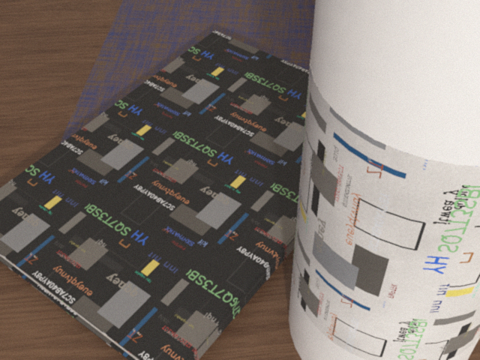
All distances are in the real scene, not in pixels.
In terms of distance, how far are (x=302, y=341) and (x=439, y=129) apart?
0.154 meters

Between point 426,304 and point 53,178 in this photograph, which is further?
point 53,178

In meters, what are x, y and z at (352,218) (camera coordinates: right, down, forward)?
(0.036, 0.012, 0.198)

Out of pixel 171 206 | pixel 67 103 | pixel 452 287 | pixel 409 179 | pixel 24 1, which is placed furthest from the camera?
pixel 24 1

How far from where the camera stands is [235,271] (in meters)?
0.311

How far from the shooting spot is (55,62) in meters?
0.455

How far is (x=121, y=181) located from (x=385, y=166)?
21.1cm

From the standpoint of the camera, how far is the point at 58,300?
31.3 cm

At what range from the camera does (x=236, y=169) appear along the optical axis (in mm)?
360

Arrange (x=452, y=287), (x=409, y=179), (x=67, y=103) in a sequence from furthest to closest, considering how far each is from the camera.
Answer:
1. (x=67, y=103)
2. (x=452, y=287)
3. (x=409, y=179)

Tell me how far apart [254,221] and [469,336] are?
130 millimetres

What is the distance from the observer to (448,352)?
0.797 ft

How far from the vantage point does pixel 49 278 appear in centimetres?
31.0

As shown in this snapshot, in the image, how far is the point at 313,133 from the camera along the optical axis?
199 millimetres

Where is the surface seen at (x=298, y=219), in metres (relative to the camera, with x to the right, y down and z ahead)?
(0.023, 0.016, 0.243)

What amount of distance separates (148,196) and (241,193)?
5.2 cm

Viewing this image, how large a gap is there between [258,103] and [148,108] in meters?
0.071

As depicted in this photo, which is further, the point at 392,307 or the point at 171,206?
the point at 171,206

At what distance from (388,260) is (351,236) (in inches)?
0.55

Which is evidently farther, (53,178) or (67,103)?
(67,103)

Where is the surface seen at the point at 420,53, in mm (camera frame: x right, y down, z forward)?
(42, -30, 144)

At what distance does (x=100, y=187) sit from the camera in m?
0.352

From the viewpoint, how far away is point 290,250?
33.2cm
